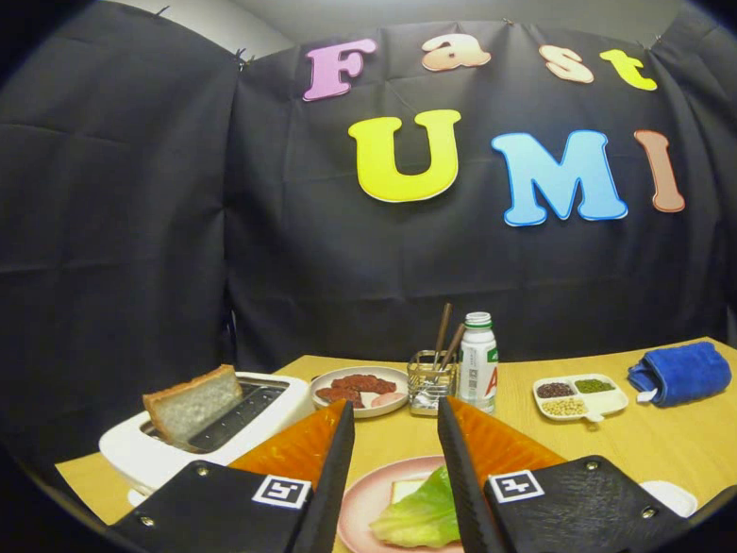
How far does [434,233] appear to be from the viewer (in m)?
0.753

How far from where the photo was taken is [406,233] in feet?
2.536

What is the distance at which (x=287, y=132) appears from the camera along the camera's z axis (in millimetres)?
869

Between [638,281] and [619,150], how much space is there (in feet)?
1.373

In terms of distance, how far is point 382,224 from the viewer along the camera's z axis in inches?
31.11

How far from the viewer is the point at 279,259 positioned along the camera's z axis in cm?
88.3

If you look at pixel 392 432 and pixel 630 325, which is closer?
pixel 392 432

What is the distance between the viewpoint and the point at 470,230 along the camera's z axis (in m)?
0.728

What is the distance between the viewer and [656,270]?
559 millimetres

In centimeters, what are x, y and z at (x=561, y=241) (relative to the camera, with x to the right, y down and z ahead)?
(47.6, -10.3, 65.4)

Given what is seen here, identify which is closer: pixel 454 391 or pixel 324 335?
pixel 454 391

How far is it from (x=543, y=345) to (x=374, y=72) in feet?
3.504

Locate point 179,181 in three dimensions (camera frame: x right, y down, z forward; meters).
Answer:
(-0.579, -0.326, 0.769)

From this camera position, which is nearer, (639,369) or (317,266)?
(639,369)

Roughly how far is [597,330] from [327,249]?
771 mm

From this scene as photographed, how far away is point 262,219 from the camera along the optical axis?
2.919 ft

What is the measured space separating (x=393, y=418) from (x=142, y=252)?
2.533 ft
